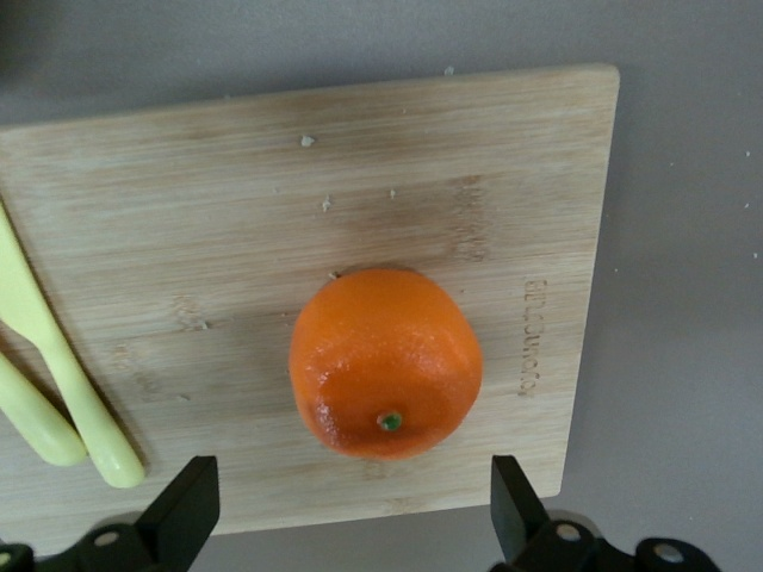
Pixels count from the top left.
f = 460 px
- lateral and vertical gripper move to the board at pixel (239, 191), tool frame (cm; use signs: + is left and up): [4.5, 9.9]
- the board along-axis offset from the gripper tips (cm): 1.9
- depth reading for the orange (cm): 15.5
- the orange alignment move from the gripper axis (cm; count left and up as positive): [-1.1, 3.8]
